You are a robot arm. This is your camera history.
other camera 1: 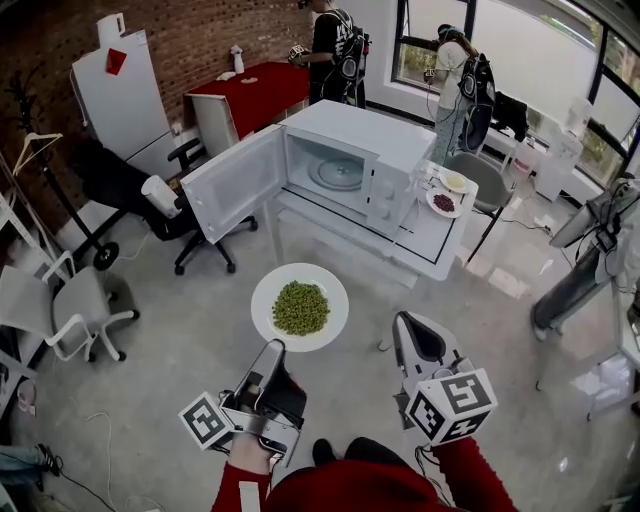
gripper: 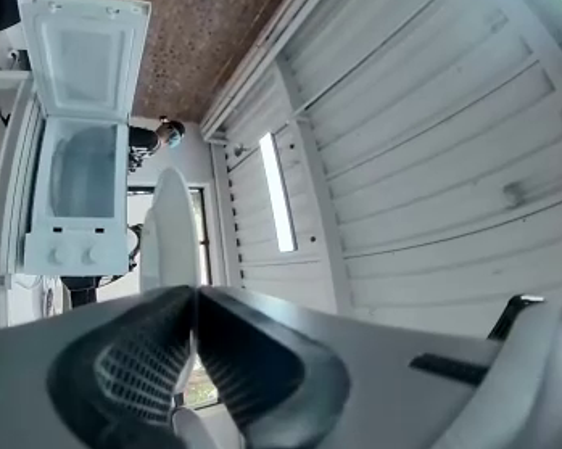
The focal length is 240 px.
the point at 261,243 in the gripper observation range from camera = 3.0 meters
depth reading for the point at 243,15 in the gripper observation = 1.8 meters
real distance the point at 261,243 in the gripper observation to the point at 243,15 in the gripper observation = 2.5 meters
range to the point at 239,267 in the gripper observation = 3.3 meters
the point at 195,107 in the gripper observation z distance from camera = 2.9 meters
